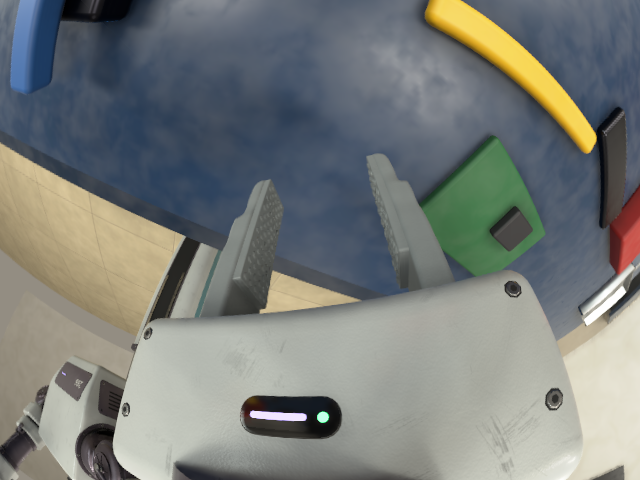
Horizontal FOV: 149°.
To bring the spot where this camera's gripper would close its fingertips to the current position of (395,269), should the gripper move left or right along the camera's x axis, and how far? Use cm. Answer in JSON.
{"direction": "right", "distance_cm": 2.7}

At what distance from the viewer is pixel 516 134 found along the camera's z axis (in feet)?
0.60

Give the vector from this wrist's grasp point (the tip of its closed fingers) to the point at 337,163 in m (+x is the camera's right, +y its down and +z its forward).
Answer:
(0.015, -0.035, 0.083)

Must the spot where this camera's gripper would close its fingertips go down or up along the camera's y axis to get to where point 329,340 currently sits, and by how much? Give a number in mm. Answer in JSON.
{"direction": "down", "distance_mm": 58}

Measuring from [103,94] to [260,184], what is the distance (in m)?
0.23

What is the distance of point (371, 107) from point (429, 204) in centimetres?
11.8

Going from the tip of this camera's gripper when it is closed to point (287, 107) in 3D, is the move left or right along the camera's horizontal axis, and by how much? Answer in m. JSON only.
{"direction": "left", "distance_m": 0.029}

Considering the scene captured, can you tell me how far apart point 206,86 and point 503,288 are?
0.24 meters

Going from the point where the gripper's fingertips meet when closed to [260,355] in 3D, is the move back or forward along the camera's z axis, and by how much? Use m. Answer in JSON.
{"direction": "back", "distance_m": 0.096}

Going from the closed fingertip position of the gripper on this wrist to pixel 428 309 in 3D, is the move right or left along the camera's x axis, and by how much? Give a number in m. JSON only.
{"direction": "right", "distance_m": 0.020}

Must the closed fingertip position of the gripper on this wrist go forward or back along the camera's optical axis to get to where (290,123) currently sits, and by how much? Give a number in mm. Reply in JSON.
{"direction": "forward", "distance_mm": 55}

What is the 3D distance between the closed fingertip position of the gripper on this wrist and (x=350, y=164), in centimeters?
9.4

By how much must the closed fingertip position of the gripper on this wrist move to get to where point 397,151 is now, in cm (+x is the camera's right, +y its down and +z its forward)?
(7.2, -4.6, 7.2)

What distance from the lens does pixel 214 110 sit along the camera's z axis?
0.602 feet

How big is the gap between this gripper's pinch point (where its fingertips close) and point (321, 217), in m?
0.13

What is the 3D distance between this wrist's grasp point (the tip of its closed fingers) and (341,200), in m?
0.11

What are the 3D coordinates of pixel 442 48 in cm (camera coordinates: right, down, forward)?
(10.2, -16.0, 14.1)

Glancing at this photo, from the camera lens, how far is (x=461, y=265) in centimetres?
31.0

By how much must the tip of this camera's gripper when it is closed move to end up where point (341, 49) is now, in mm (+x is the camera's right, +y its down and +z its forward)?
(16, -112, 9)

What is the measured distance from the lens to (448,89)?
166mm
